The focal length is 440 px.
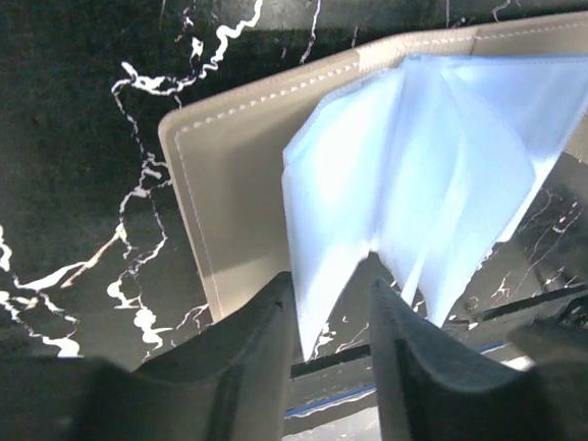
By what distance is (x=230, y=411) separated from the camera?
0.071 metres

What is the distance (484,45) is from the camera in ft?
0.457

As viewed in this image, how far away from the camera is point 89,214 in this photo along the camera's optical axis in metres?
0.146

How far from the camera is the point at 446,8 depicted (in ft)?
0.421

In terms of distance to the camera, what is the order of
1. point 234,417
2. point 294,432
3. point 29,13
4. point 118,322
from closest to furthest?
point 234,417, point 29,13, point 118,322, point 294,432

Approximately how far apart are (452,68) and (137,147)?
0.325 ft

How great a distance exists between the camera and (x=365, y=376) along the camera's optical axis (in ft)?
1.176

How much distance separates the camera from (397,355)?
9.1 cm

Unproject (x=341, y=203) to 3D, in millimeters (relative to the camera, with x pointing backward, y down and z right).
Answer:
(-146, -6, 16)

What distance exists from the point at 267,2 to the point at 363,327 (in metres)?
0.214

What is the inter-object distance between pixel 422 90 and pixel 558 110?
0.180 ft

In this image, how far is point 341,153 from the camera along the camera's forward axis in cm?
13.1

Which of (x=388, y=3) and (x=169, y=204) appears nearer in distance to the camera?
(x=388, y=3)

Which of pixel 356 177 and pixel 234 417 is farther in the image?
pixel 356 177

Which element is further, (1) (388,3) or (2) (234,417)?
(1) (388,3)

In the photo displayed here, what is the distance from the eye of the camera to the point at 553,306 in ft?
1.286

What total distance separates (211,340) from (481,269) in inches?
9.04

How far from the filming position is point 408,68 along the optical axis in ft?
0.442

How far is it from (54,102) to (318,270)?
9.3 centimetres

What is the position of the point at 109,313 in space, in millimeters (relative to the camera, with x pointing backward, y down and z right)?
(-186, 38, -74)

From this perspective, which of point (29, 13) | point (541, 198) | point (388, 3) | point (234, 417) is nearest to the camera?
point (234, 417)

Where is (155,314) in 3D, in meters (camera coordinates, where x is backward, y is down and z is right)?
(-0.197, 0.041, -0.060)

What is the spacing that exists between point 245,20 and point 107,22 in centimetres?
3.2
